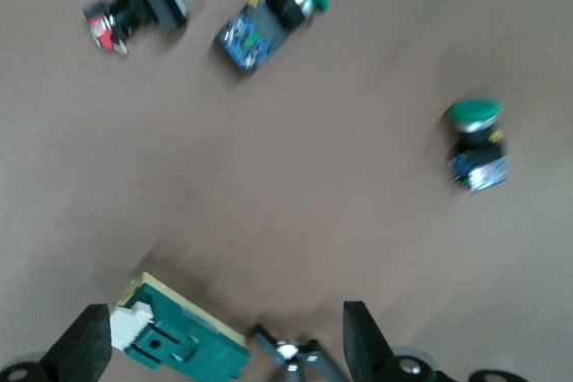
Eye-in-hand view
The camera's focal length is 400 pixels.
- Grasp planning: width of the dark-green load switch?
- about 5.1 centimetres
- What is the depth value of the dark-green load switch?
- about 29.9 centimetres
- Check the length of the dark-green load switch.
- about 12.3 centimetres
